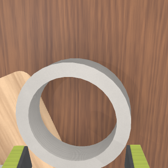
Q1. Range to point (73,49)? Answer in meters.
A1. 0.187

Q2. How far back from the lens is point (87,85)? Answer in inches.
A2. 7.6

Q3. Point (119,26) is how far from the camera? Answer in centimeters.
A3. 17.4

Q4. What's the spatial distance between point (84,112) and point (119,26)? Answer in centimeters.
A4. 8.4

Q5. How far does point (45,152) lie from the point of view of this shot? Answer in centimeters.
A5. 19.1

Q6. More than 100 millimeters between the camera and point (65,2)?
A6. Yes.

